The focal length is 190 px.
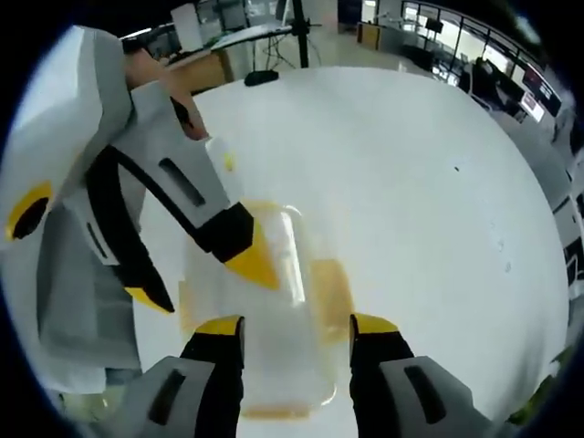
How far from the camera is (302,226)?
0.233 m

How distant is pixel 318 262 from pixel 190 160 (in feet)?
0.577

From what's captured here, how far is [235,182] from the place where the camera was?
272mm

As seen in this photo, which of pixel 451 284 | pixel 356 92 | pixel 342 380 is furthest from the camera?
pixel 356 92

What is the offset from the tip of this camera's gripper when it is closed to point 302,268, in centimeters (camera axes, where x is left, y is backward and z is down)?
(0.3, -8.4, -0.5)

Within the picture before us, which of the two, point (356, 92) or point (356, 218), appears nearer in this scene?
point (356, 218)

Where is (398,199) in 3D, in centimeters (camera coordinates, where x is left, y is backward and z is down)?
(-14.4, -24.0, -3.3)

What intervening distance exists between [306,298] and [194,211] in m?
0.159

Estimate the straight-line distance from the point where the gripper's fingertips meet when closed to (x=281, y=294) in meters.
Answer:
0.081

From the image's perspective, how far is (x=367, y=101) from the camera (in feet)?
1.174

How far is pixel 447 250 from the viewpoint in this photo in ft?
0.660

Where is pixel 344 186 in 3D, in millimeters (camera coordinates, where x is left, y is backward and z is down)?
(-68, -254, -50)

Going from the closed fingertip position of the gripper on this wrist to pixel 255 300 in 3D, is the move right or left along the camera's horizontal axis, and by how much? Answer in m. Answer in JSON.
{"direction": "left", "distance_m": 0.055}

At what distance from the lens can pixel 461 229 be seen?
0.211 m

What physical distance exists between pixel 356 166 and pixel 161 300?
285mm

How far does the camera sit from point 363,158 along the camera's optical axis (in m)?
0.276

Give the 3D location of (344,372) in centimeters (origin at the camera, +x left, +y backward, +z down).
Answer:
(-5.3, -15.6, 16.0)

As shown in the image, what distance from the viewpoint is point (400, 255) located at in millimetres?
207

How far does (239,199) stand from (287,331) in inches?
7.11

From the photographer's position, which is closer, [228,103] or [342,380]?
[342,380]

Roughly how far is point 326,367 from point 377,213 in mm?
195

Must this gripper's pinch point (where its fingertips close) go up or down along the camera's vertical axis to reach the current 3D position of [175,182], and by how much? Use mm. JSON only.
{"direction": "up", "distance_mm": 72}

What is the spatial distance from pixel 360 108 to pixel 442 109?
29.6 cm

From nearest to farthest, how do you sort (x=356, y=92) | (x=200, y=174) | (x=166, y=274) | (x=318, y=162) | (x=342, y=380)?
(x=200, y=174) < (x=342, y=380) < (x=166, y=274) < (x=318, y=162) < (x=356, y=92)

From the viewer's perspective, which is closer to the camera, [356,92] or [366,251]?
[366,251]

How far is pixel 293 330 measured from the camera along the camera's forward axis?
0.182 m

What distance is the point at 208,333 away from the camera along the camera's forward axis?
2.89 inches
